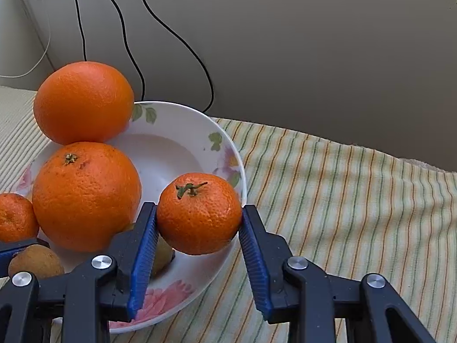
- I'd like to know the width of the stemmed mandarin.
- About 3.5 cm, judging by the image.
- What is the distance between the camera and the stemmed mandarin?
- Roughly 10.0 cm.
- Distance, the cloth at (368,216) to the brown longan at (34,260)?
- It comes to 18.9 cm.
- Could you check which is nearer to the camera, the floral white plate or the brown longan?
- That's the brown longan.
